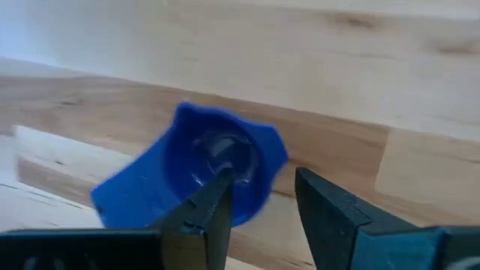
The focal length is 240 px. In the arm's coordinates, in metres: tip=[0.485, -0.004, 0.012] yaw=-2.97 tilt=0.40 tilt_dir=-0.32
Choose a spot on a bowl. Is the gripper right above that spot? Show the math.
Bowl: pixel (217, 154)
Where the gripper would land: (267, 177)
Error right in the image ≈ -0.028 m
Error up in the image ≈ 0.006 m
Image right, in the arm's axes = (cos(yaw), sin(yaw)) = (cos(-2.97), sin(-2.97)) = (-0.985, -0.171)
Image up, in the arm's axes = (-sin(yaw), cos(yaw)) = (0.171, -0.985)
Move = error right · image right + error up · image up = -0.028 · (-0.985, -0.171) + 0.006 · (0.171, -0.985) = (0.029, -0.001) m
Target = tip + move = (0.485, -0.004) + (0.029, -0.001) = (0.514, -0.005) m
Length of the move = √(0.029² + (-0.001)²) = 0.029 m
Lined up (within 0.02 m)? 0.029 ≥ 0.02, so no
